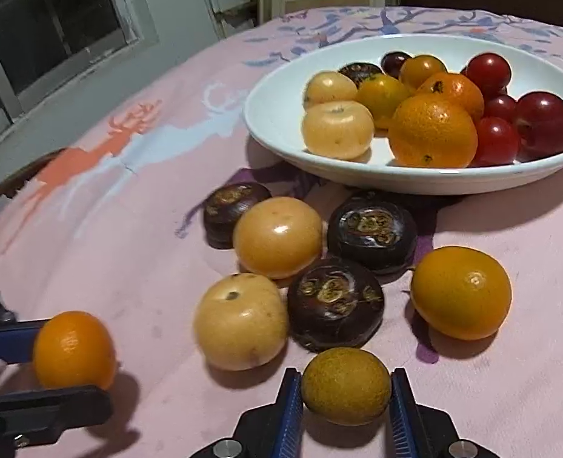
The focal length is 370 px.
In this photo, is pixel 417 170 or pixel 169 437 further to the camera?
pixel 417 170

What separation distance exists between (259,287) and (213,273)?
60 millimetres

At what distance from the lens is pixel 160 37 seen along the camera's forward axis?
130.1 cm

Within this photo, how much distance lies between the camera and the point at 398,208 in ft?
0.560

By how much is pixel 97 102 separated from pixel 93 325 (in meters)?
1.346

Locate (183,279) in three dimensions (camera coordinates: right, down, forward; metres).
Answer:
(-0.054, 0.027, 0.201)

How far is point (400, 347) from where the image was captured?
0.140 meters

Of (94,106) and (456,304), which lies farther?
(94,106)

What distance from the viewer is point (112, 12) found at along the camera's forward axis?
3.903 feet

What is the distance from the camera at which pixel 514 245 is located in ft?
0.525

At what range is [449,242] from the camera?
171mm

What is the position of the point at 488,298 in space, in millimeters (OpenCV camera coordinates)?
(73, 23, 116)

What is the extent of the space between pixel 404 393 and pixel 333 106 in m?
0.170

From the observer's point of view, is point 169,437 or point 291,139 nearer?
point 169,437

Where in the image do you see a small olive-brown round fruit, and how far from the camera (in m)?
(346, 386), 0.105 m

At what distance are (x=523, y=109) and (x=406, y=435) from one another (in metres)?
0.191

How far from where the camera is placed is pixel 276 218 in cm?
17.5

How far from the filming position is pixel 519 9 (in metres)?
0.916
